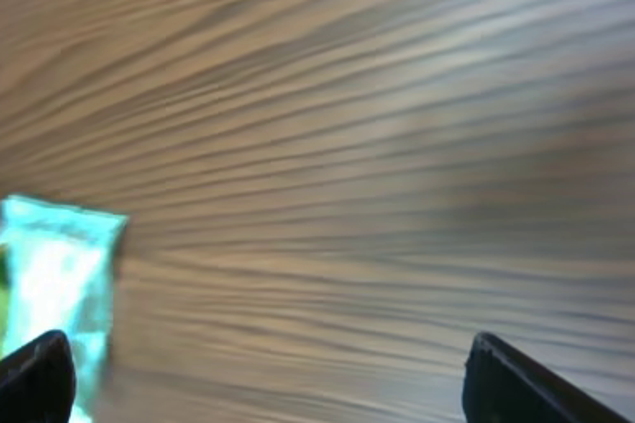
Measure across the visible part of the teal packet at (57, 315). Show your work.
Actual span ≈ 6.2 cm
Edges: (11, 309), (110, 323)
Span in pixels = √((110 − 11)² + (323 − 309)²) = 100 px
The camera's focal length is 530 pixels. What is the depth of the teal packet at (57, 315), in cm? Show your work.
Distance from the camera = focal length × actual span ÷ span in pixels = 530 × 6.2 ÷ 100 = 32.9 cm
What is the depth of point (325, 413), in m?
0.26
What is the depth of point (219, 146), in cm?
26.4
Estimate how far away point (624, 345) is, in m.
0.19
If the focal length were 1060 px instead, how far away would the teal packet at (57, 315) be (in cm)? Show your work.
Distance from the camera = focal length × actual span ÷ span in pixels = 1060 × 6.2 ÷ 100 = 65.7 cm
